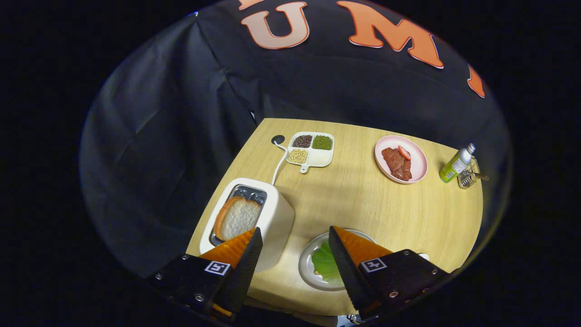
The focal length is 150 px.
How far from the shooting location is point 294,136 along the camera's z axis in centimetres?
56.4

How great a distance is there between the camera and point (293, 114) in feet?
2.681

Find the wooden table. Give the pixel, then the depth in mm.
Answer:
[363,200], 383 mm

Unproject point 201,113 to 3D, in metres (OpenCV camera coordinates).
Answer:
(-0.542, -0.374, 0.681)

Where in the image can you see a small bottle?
[456,164]

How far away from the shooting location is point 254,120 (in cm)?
93.2

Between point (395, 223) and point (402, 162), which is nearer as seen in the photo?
point (395, 223)

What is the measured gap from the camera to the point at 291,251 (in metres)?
0.332

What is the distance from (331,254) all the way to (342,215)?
0.129 metres

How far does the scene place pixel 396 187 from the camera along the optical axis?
379 mm

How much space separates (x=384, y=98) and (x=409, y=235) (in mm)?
560

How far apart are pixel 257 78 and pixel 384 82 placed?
2.035ft

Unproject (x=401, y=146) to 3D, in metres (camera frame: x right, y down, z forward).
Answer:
(0.371, -0.094, 0.420)

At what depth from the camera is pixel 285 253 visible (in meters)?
0.332

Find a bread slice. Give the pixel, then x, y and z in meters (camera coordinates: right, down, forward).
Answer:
(238, 217), at (-0.091, 0.089, 0.218)

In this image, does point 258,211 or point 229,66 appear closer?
point 258,211

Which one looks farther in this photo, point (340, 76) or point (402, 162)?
point (340, 76)

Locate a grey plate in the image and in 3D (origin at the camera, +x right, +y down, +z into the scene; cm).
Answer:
(308, 268), at (3.4, 27.8, 28.8)

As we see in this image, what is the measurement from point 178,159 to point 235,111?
475mm

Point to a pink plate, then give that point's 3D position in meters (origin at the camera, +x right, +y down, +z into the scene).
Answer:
(417, 156), at (0.447, -0.053, 0.403)

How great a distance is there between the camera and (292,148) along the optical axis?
52.6 cm

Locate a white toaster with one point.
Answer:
[277, 218]

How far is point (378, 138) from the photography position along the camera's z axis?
0.504 metres
